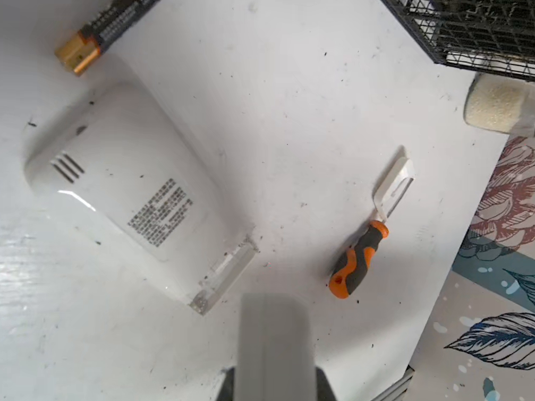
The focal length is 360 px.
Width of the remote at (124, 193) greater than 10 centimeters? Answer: No
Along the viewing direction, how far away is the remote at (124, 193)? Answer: 14.4 centimeters
